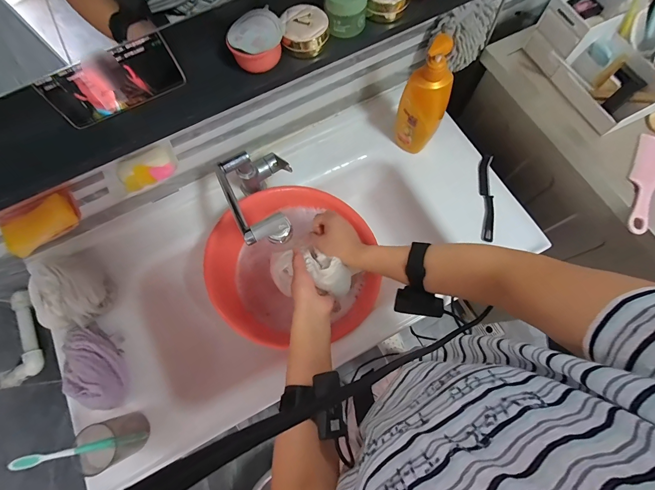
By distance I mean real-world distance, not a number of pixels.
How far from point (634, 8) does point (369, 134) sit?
497 millimetres

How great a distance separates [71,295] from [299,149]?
1.919 feet

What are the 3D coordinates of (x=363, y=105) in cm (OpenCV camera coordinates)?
(9.0, -34.6, 76.6)

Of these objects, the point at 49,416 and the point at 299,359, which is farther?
the point at 49,416

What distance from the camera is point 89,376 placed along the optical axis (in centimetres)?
57.1

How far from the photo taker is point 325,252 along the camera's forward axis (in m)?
0.524

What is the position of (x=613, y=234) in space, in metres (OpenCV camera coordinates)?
(0.549, -0.021, 0.593)

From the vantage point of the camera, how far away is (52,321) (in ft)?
2.060

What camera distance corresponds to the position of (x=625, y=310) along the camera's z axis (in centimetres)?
23.4

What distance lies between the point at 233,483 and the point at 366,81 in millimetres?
1586

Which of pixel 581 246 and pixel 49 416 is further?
pixel 49 416

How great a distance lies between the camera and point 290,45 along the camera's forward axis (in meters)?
0.456

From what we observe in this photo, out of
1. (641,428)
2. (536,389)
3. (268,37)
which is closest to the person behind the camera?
(641,428)

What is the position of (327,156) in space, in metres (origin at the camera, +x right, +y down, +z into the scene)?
(-0.001, -0.229, 0.796)

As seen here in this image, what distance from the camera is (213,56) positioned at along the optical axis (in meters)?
0.469

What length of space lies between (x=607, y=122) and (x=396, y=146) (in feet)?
1.296

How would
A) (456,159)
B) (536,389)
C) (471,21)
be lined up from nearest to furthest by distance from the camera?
(536,389)
(471,21)
(456,159)

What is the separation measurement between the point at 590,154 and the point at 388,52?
447 mm

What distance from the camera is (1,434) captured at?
64.4cm

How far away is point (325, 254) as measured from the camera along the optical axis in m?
0.521

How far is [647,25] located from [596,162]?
253mm

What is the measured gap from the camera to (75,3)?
24.54 inches
